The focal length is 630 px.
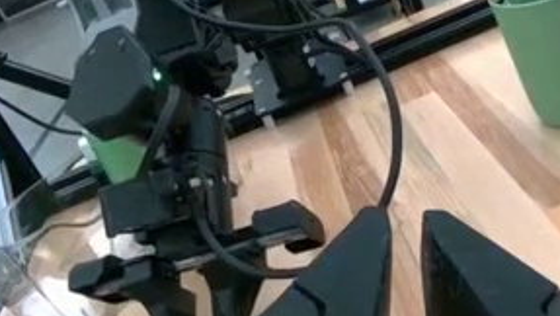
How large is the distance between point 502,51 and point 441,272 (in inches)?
26.43

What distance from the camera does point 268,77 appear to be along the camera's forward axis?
85.0 centimetres

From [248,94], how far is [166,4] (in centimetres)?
34.6

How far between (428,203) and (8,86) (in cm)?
57.9

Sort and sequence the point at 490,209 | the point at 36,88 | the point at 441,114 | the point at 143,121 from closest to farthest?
the point at 143,121 < the point at 490,209 < the point at 441,114 < the point at 36,88

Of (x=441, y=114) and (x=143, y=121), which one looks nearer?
(x=143, y=121)

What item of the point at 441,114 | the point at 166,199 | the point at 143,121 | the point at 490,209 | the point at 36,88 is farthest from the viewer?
the point at 36,88

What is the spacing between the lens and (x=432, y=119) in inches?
24.99

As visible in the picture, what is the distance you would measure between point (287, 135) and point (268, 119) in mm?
55

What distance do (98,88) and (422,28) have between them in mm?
519

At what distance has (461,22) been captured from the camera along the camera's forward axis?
0.79 meters

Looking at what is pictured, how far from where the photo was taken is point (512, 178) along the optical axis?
0.50 meters

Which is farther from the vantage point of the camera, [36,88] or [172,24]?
[36,88]

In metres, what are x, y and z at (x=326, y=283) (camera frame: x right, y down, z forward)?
(0.006, 0.015, 0.077)

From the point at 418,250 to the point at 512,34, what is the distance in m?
0.19

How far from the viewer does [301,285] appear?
75 millimetres

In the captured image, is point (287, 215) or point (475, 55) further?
point (475, 55)

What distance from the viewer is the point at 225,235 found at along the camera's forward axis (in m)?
0.44

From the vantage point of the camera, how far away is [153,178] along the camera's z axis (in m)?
0.41

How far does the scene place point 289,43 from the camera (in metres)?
0.78

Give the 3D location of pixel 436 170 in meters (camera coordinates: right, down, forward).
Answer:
(0.139, 0.011, 0.554)

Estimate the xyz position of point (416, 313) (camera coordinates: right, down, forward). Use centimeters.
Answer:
(9.1, 10.3, 42.0)

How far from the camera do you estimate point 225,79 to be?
52.3cm
